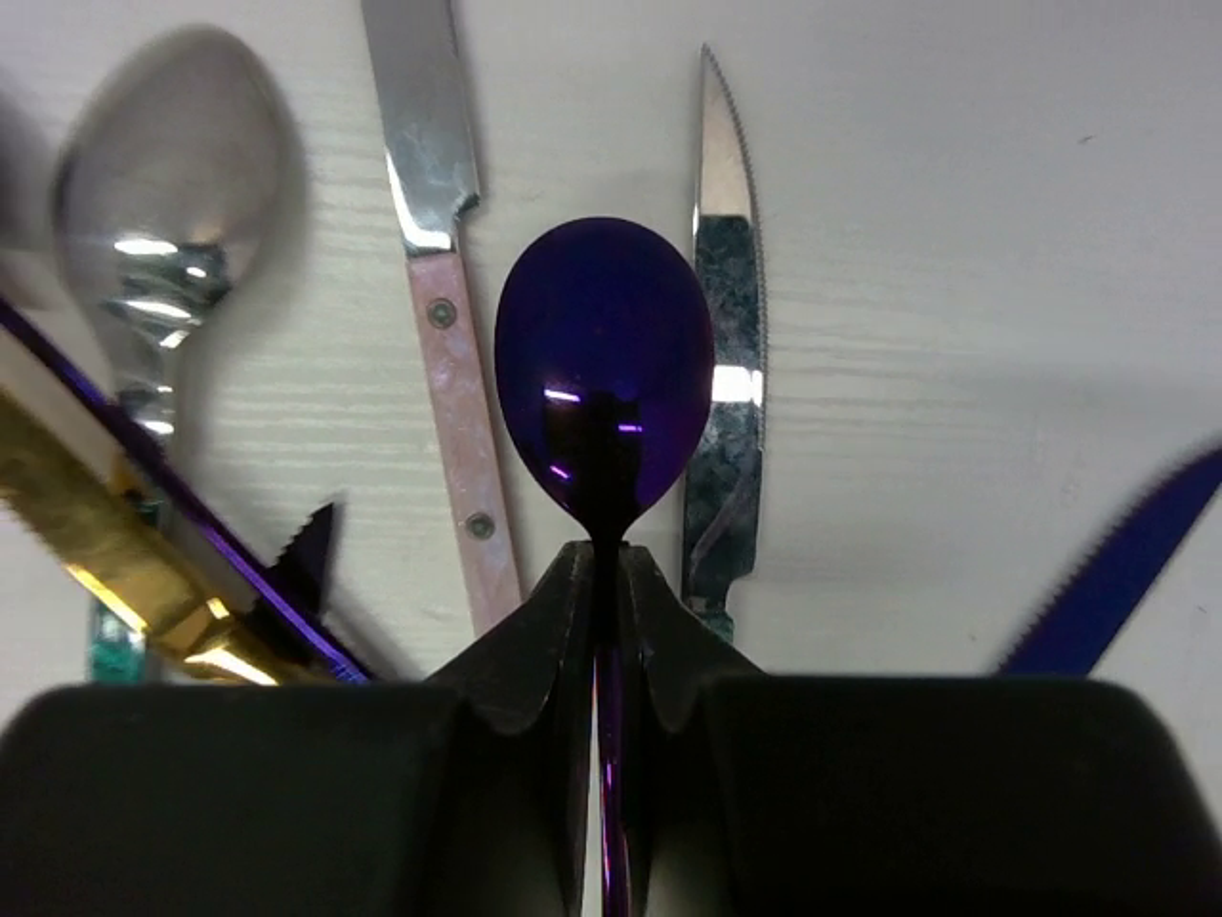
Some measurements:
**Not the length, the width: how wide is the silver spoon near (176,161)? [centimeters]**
4.1 centimeters

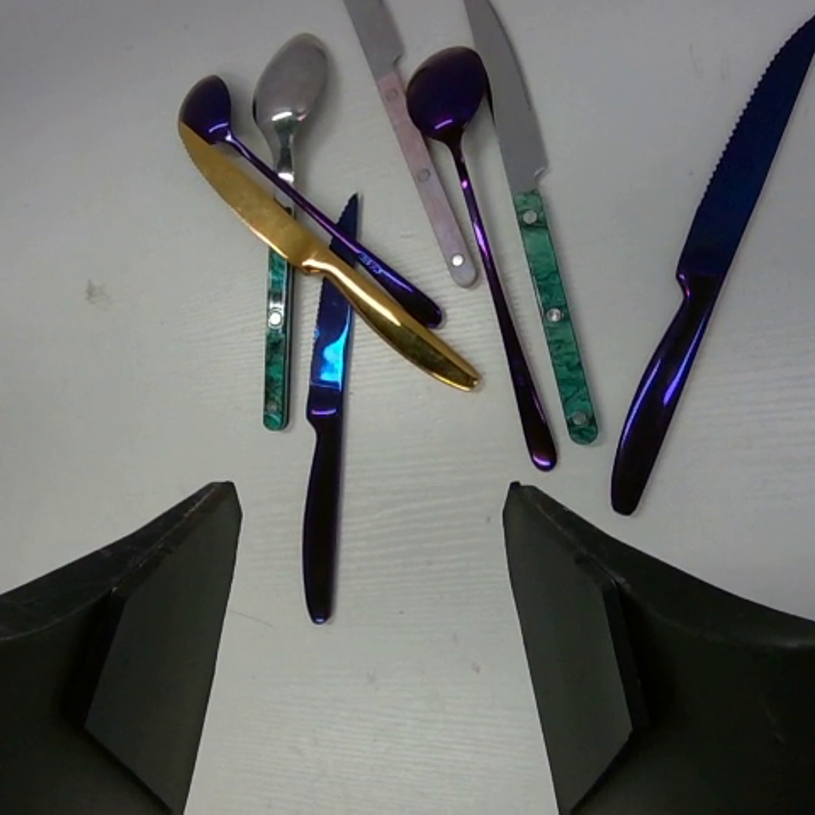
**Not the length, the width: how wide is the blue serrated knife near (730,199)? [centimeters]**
1.9 centimeters

